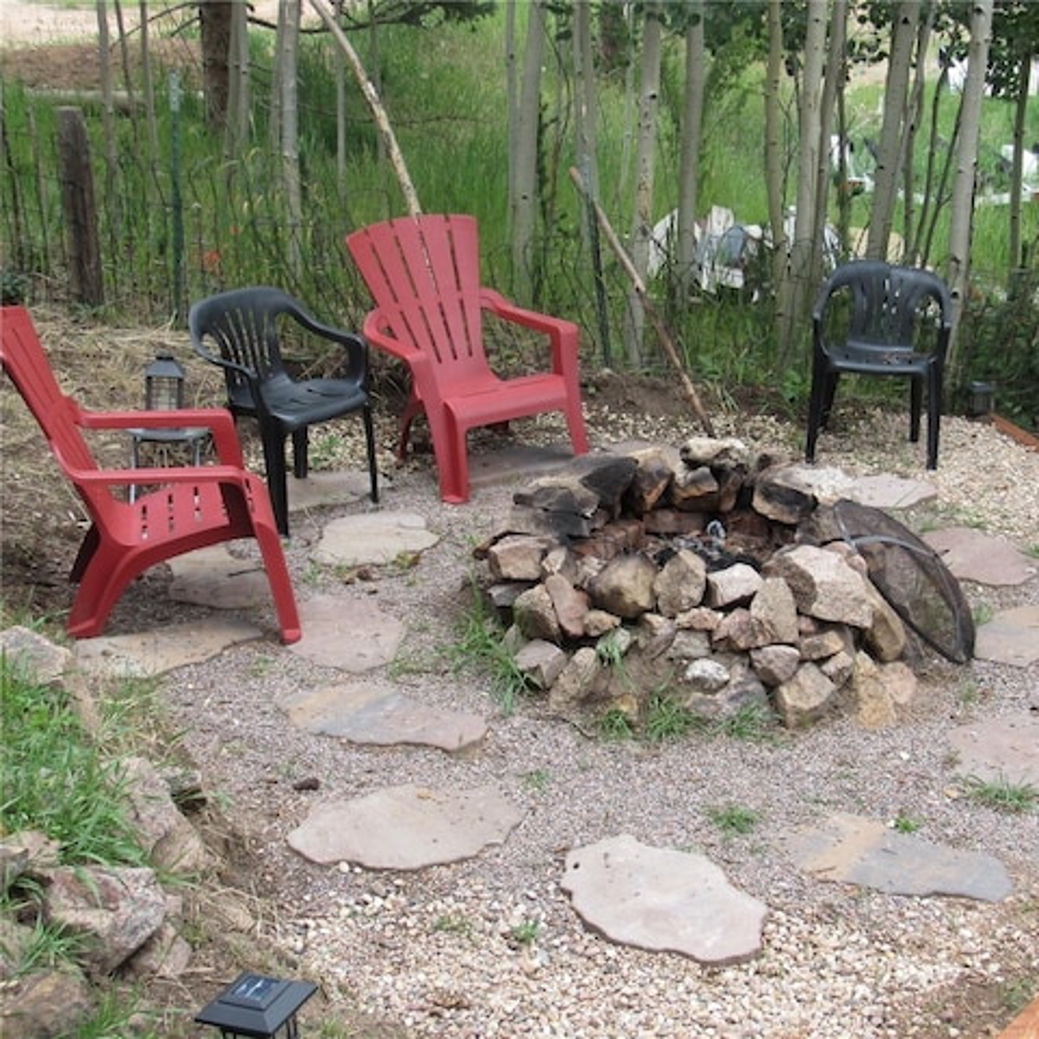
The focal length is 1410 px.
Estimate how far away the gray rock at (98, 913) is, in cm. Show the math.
Endpoints: (43, 910), (167, 910)
Physical size ≈ 18.9 cm
Size in the image = 167 − 43 = 124 px
Distance from the camera = focal length × physical size / size in the image = 1410 × 18.9 / 124 = 214.9 cm
